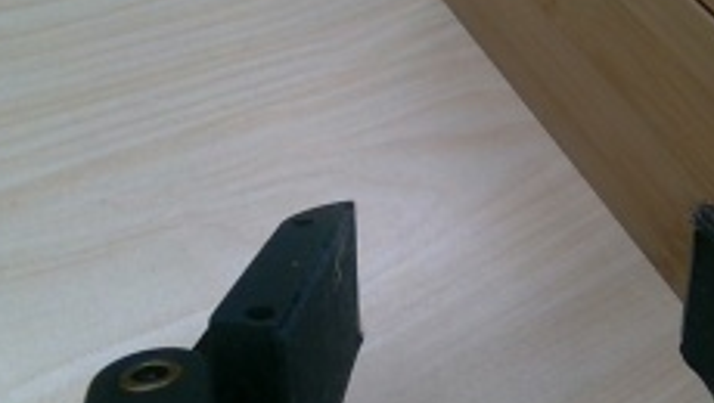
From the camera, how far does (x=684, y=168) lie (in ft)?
0.522

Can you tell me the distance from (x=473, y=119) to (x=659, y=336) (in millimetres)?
90

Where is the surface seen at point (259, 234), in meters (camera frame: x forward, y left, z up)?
(0.195, 0.026, -0.009)

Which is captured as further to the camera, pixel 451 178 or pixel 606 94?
pixel 451 178

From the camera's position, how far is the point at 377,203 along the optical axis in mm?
200

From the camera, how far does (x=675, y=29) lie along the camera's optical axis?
0.147m

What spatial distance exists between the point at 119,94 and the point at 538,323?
14.8 centimetres

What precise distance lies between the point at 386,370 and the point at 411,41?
12.3 cm

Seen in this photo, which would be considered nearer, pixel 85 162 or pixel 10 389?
pixel 10 389

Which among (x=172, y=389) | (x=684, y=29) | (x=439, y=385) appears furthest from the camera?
(x=439, y=385)

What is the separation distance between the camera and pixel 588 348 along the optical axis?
171 mm

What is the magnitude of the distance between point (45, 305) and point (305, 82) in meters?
0.101

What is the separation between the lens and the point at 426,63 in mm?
234

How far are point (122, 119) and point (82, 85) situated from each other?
0.021 metres

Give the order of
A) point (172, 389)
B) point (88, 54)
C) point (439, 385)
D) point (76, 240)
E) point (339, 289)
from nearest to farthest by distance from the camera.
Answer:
point (172, 389) → point (339, 289) → point (439, 385) → point (76, 240) → point (88, 54)

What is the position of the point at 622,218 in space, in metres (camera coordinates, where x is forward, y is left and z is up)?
(0.191, -0.079, -0.005)

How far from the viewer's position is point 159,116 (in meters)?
0.222

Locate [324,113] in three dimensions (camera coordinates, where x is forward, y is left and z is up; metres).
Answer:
(0.221, 0.009, 0.028)

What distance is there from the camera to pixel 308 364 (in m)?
0.082

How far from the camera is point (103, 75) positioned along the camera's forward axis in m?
0.233

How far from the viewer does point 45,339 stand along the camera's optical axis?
0.179 metres

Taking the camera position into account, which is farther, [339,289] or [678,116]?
[678,116]
